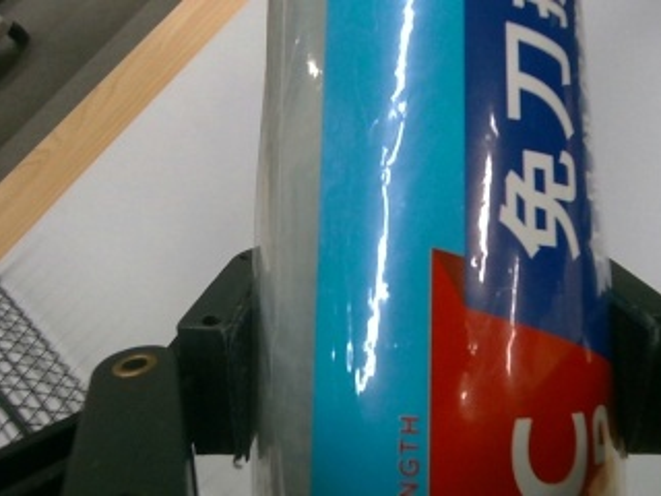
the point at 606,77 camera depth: 27.0 cm
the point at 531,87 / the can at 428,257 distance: 3.0 cm
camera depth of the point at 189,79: 37.3 cm
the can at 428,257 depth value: 5.9 cm
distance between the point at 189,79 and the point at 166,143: 6.1 cm
